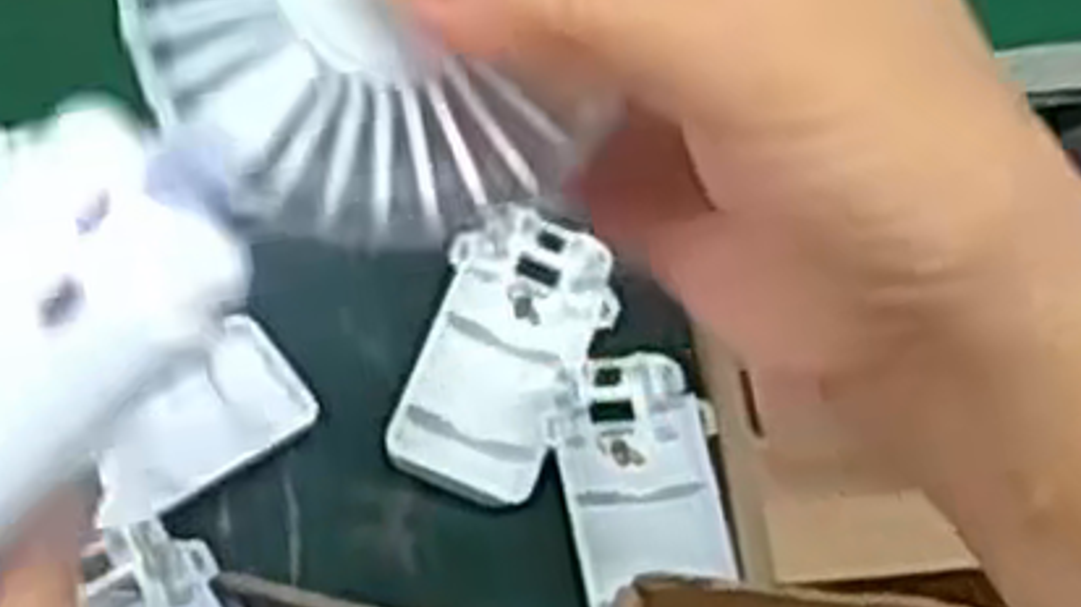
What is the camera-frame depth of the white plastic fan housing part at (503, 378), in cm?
58.6
